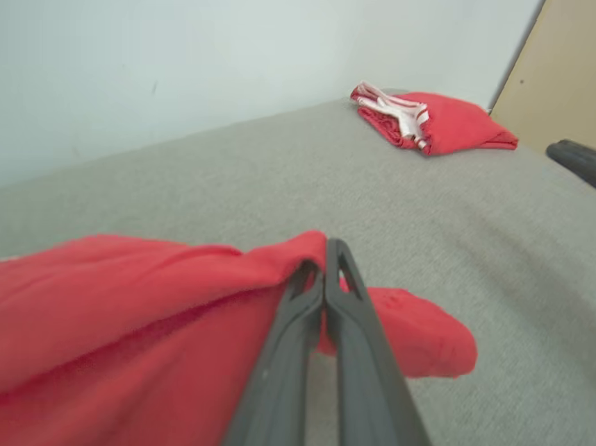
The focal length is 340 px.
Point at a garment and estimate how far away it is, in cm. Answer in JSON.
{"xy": [435, 123], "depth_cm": 41.2}
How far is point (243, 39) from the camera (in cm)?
50.2
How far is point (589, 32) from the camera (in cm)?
99.5
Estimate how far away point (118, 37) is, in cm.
39.7
